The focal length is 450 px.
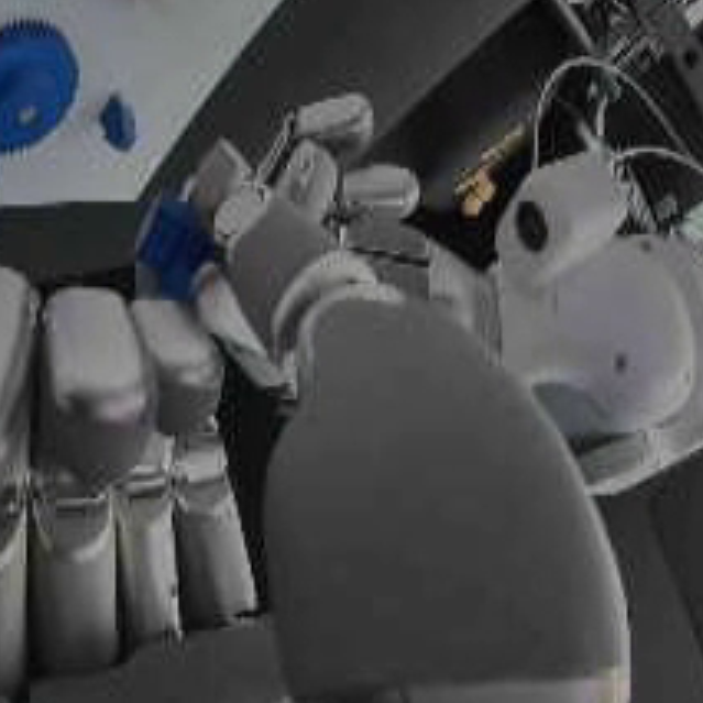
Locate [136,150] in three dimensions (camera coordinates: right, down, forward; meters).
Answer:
(-0.143, -0.114, 0.270)

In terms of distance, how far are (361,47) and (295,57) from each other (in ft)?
0.28

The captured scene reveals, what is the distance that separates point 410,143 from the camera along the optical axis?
1.29m

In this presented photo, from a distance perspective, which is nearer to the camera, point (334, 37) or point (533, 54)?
point (334, 37)

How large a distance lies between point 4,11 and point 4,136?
0.152 ft

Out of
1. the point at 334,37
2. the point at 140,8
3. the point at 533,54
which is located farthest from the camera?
the point at 533,54

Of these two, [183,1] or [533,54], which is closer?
[183,1]

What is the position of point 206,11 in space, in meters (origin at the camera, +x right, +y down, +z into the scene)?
(-0.074, -0.153, 0.212)

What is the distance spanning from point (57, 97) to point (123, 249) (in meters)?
0.24

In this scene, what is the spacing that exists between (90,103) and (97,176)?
6.5 centimetres

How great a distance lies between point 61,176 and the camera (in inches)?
9.00

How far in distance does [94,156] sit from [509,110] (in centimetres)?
120.0

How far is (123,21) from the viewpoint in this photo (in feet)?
0.58

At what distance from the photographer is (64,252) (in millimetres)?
306

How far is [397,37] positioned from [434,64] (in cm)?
14.0

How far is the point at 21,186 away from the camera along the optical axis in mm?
206

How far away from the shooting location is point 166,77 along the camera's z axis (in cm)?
23.4

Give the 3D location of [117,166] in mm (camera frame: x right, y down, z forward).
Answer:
(-157, -105, 267)

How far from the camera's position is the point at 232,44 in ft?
0.83

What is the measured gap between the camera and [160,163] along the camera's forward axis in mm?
309

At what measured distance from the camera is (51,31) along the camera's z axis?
142 millimetres

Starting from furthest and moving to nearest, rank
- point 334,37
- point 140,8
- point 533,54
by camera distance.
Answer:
1. point 533,54
2. point 334,37
3. point 140,8
